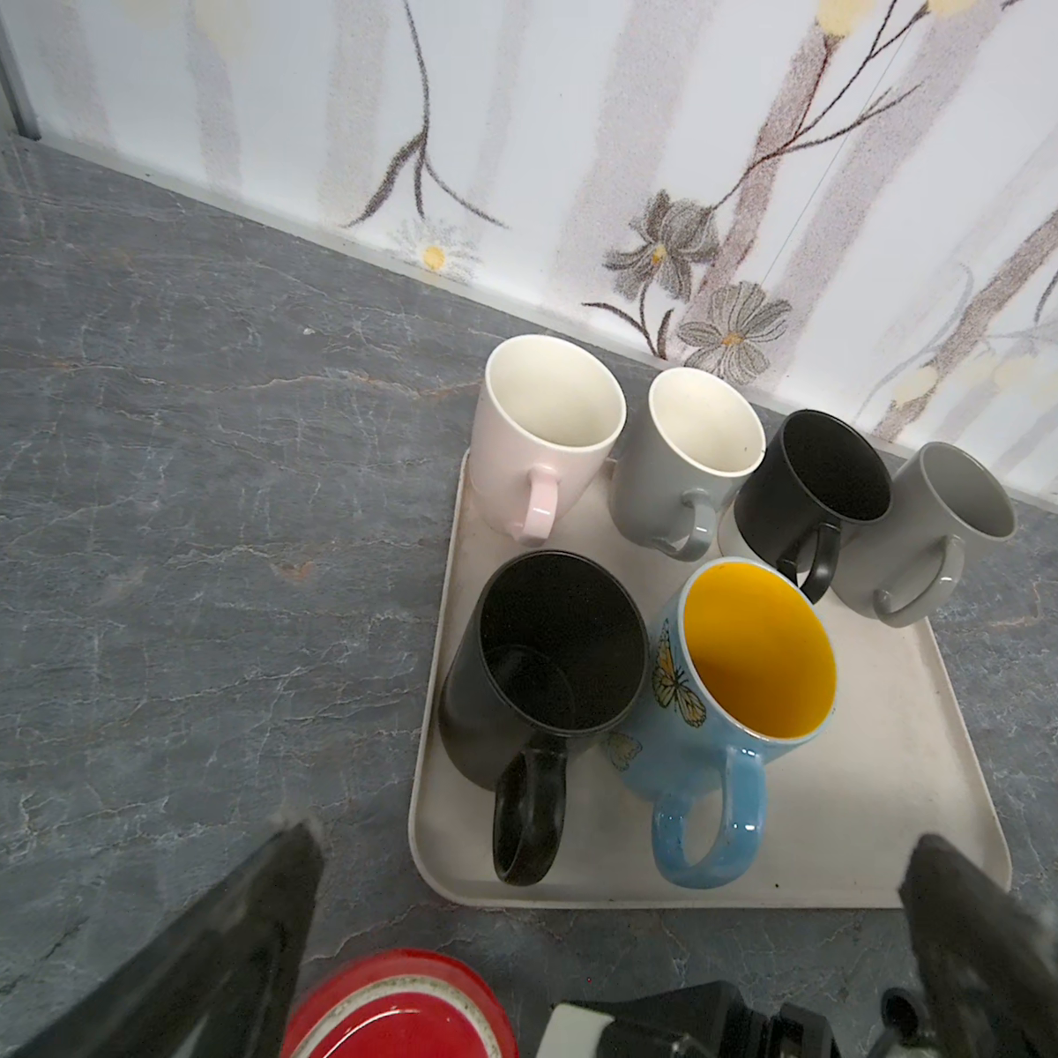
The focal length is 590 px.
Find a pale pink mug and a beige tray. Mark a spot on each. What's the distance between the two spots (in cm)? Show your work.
Pale pink mug: pixel (551, 402), depth ≈ 36.2 cm
Beige tray: pixel (886, 780), depth ≈ 38.3 cm
Offset across the image ≈ 31.2 cm
Depth offset = 38.3 - 36.2 = 2.1 cm
Distance = sqrt(offset across the image^2 + depth offset^2) = sqrt(31.2^2 + 2.1^2) = 31.3 cm
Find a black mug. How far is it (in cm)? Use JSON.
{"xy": [504, 740], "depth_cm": 24.2}
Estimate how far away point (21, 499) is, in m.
0.289
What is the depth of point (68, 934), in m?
0.220
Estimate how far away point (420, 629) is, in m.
0.329
